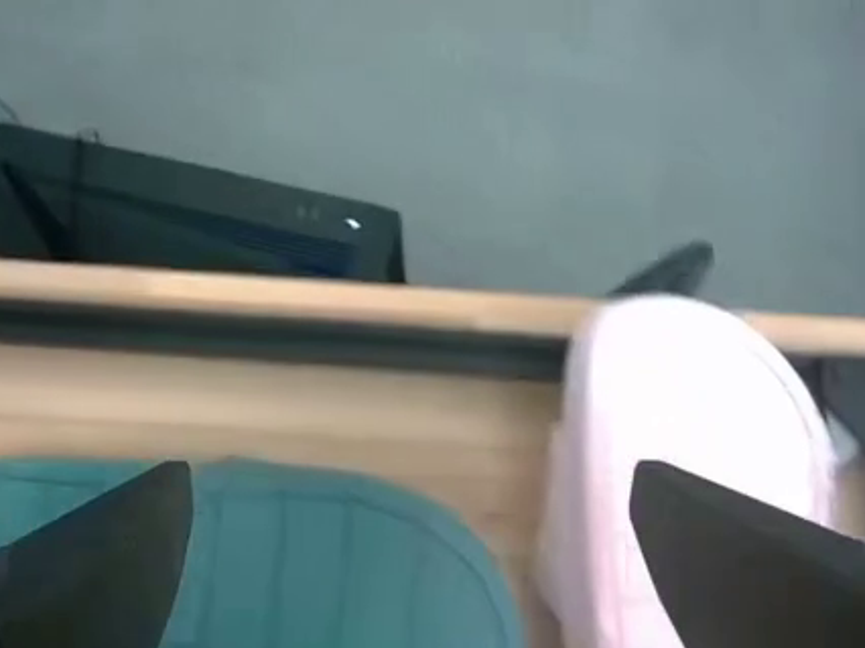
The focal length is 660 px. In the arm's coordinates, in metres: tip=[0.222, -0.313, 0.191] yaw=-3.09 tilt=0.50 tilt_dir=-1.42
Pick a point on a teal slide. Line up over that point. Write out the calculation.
Teal slide: at (346, 628)
Where the gripper would land: (408, 466)
Error right in the image ≈ -0.023 m
Error up in the image ≈ -0.056 m
Image right, in the arm's axes = (cos(yaw), sin(yaw)) = (cos(-3.09), sin(-3.09)) = (-0.999, -0.052)
Image up, in the arm's axes = (-sin(yaw), cos(yaw)) = (0.052, -0.999)
Move = error right × image right + error up × image up = -0.023 × (-0.999, -0.052) + (-0.056) × (0.052, -0.999) = (0.020, 0.057) m
New position = tip + move = (0.222, -0.313) + (0.020, 0.057) = (0.242, -0.256) m
Distance to move = √(0.020² + 0.057²) = 0.060 m
Lined up to begin with (within 0.02 m)? 0.060 ≥ 0.02, so no
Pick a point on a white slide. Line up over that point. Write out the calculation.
White slide: at (687, 397)
Where the gripper would land: (408, 466)
Error right in the image ≈ 0.101 m
Error up in the image ≈ 0.025 m
Image right, in the arm's axes = (cos(yaw), sin(yaw)) = (cos(-3.09), sin(-3.09)) = (-0.999, -0.052)
Image up, in the arm's axes = (-sin(yaw), cos(yaw)) = (0.052, -0.999)
Move = error right × image right + error up × image up = 0.101 × (-0.999, -0.052) + 0.025 × (0.052, -0.999) = (-0.100, -0.030) m
New position = tip + move = (0.222, -0.313) + (-0.100, -0.030) = (0.122, -0.343) m
Distance to move = √((-0.100)² + (-0.030)²) = 0.104 m
Lined up to begin with (within 0.02 m)? 0.104 ≥ 0.02, so no
